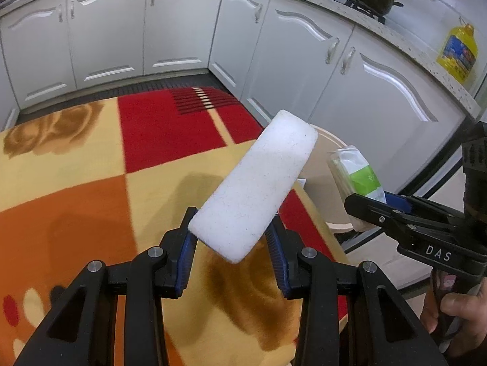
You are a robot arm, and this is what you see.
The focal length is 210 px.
How wide does the white foam block measure, in centimeters? A rough figure will do. Reply in plain English.
I'd say 3 centimetres.

ok so the soft cloth at (70, 188) and the white foam block, which one is further away from the camera in this shot
Reply in plain English.
The soft cloth.

Estimate the distance that separates the white foam block at (235, 217) and the soft cloth at (70, 188). Use centimeters. A rough figure will do. Reply in plain English.
They're about 19 centimetres apart.

